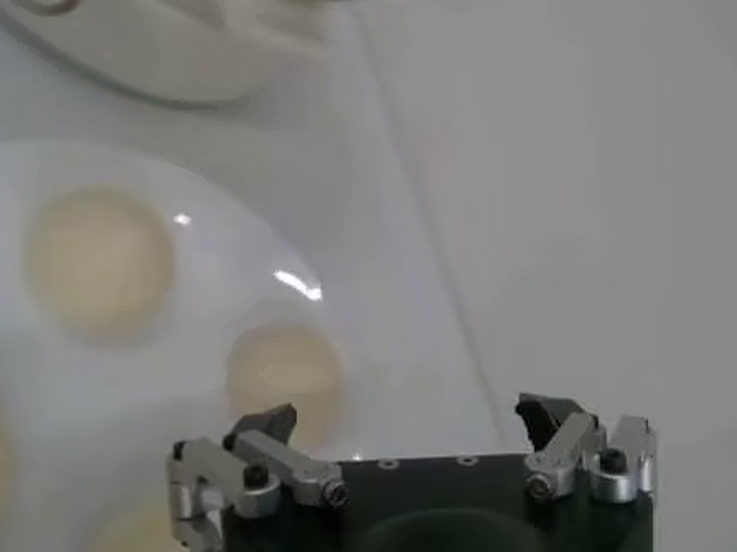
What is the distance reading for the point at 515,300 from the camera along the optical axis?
0.580m

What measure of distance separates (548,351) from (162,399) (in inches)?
15.29

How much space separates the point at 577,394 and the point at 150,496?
0.410 meters

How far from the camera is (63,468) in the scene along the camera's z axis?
27.3cm

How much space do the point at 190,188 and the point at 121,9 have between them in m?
0.114

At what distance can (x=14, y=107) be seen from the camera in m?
0.332

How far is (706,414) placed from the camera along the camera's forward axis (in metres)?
0.466

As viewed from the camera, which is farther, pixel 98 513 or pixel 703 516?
pixel 703 516

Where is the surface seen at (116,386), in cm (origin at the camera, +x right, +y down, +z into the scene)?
(-14.2, 6.2, 30.7)

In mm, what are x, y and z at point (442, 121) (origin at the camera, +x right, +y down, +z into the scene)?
(86, -179, 629)

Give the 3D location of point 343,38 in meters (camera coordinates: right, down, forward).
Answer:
(-0.030, -0.286, 0.659)

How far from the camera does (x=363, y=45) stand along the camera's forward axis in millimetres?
690

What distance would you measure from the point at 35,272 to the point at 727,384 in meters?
0.522

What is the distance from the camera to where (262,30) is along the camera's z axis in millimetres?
330

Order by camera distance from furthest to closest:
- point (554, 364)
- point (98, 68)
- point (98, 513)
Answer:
point (554, 364), point (98, 68), point (98, 513)

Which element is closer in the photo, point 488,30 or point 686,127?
point 686,127

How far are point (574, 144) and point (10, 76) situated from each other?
0.466 metres

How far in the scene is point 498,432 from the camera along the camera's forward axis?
0.591 meters

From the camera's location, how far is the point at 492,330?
599 mm

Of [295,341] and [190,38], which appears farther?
[295,341]

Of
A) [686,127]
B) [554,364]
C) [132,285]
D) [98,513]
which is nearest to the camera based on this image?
[98,513]

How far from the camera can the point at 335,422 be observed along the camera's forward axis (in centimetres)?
40.3

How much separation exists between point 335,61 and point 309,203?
8.71 inches
